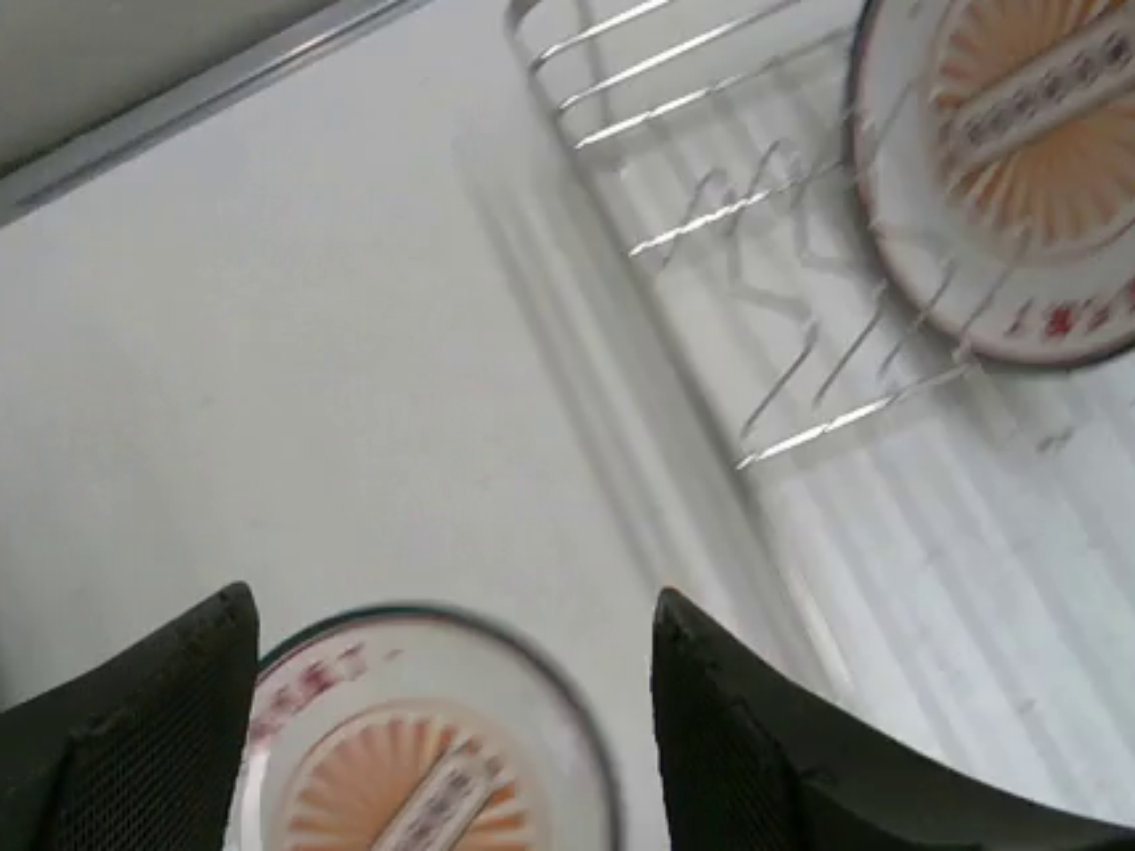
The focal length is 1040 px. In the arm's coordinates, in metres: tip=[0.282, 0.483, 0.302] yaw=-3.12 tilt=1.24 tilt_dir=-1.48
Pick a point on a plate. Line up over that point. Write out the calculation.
Plate: at (1067, 70)
Going straight down, the gripper lands at: (605, 776)
Offset right in the picture ≈ 0.172 m
Offset up in the picture ≈ 0.222 m
Picture right, in the arm's axes = (cos(yaw), sin(yaw)) = (cos(-3.12), sin(-3.12)) = (-1.000, -0.022)
Picture up, in the arm's axes = (-sin(yaw), cos(yaw)) = (0.022, -1.000)
Move = offset right × picture right + offset up × picture up = 0.172 × (-1.000, -0.022) + 0.222 × (0.022, -1.000) = (-0.167, -0.226) m
Goal = tip + move = (0.282, 0.483) + (-0.167, -0.226) = (0.115, 0.257) m
Length of the move = √((-0.167)² + (-0.226)²) = 0.281 m
Already lined up (within 0.02 m)? 0.281 ≥ 0.02, so no
